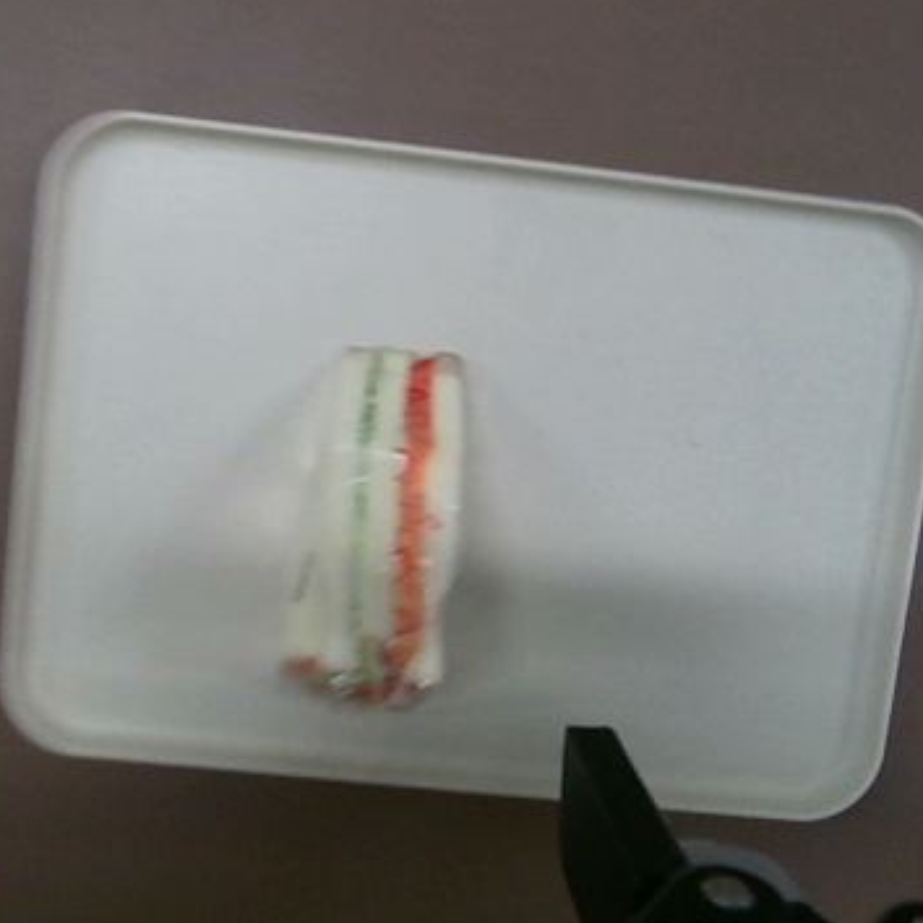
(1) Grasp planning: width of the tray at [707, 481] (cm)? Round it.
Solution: Looks like 27 centimetres.
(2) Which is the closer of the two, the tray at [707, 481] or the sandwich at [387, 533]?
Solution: The sandwich sits closer.
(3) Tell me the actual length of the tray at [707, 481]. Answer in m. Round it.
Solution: 0.39 metres, roughly.
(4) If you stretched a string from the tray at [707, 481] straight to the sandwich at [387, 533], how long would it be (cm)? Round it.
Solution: My estimate is 16 centimetres.
